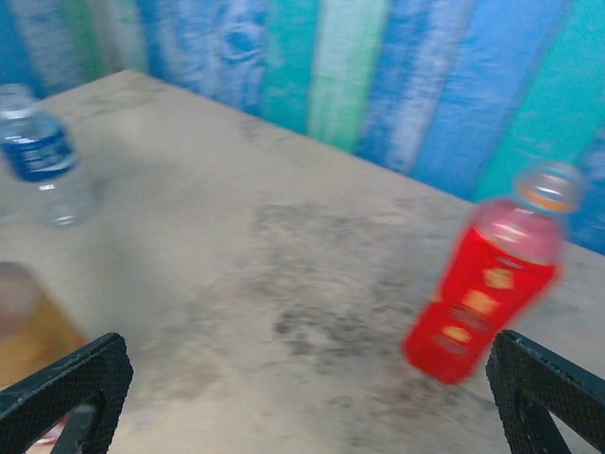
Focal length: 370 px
Prompt: Using depth, how far is the point at (570, 187) from the point at (486, 155)?
Response: 32.7 cm

Prompt: I want to know how far the point at (242, 278) is from the camera.
Response: 40.3 cm

Prompt: Are the camera and the point at (538, 435) separated by more than 19 cm?
Response: no

Prompt: Which sits in front relative to the camera, the point at (570, 187) or the point at (180, 272)?
Response: the point at (570, 187)

